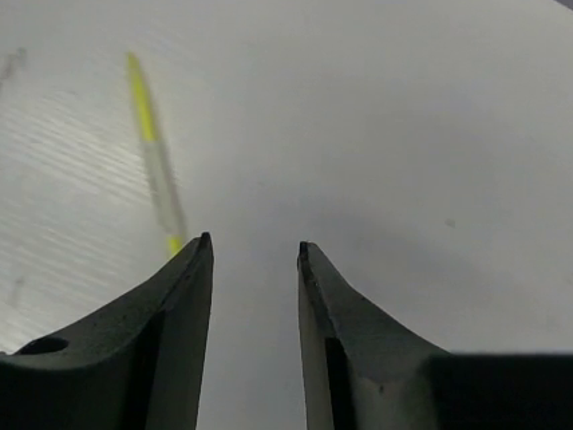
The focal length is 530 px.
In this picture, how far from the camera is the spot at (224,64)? 10.5 inches.
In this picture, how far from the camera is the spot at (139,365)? 2.7 inches.
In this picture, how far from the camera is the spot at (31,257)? 10.0 inches.
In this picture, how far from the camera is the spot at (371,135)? 11.1 inches.
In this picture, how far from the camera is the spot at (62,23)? 9.9 inches.
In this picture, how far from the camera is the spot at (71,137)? 10.0 inches.
